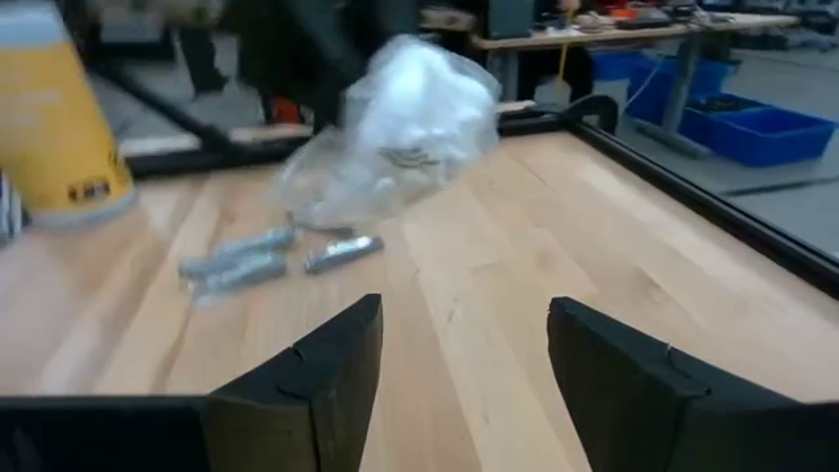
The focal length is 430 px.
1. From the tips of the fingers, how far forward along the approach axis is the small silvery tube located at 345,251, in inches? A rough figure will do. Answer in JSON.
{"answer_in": 11}
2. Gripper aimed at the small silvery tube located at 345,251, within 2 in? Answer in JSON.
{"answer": false}
